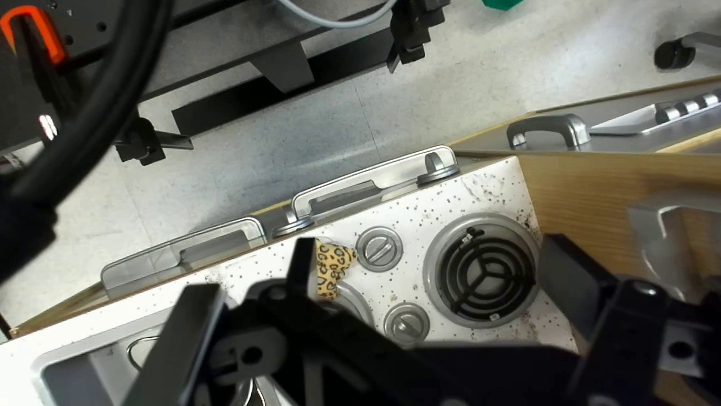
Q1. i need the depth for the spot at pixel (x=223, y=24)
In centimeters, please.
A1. About 30.0 cm

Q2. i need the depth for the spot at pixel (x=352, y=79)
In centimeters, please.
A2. About 93.8 cm

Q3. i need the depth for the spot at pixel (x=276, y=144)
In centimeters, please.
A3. About 96.8 cm

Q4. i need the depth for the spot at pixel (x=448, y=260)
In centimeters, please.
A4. About 41.5 cm

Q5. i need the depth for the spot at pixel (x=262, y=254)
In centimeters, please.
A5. About 46.0 cm

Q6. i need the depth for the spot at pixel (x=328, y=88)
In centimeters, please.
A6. About 94.4 cm

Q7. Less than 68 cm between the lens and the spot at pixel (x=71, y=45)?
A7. Yes

